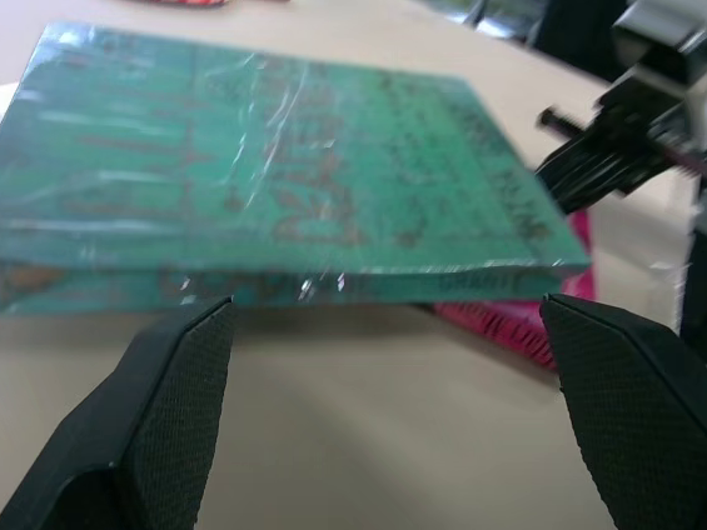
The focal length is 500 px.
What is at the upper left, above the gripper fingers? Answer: It is a flat green book-like object in a shiny clear wrapping.
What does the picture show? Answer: A gripper with two black fingers faces a green, plastic-wrapped book-like object above a pale surface, with a bright pink item and a black and silver device nearby.
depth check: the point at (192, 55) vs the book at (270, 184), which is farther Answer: point at (192, 55)
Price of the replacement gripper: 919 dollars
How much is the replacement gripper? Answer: The replacement gripper costs 919 dollars.
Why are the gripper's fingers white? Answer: The gripper's fingers aren't white; they are black.
